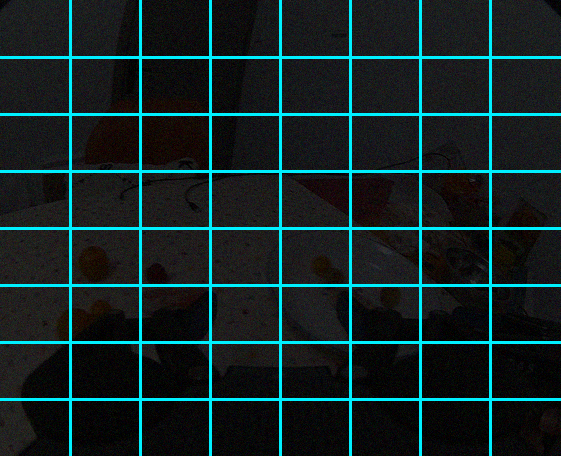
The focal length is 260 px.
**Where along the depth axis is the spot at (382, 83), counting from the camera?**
84.2cm

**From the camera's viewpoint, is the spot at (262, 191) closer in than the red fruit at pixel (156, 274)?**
no

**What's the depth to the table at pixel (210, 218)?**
41.4cm

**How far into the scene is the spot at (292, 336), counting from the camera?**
24.1cm

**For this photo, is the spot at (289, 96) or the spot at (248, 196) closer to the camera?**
the spot at (248, 196)

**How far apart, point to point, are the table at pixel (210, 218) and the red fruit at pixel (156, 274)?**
17.4cm

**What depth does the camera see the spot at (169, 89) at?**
135.6cm

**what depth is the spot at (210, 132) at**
79.2cm

